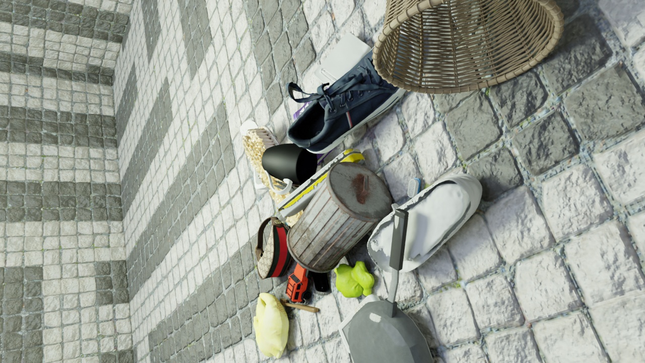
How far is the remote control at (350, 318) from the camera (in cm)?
88.7
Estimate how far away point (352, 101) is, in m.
0.772
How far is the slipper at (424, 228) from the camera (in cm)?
73.9
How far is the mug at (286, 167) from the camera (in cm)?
97.1
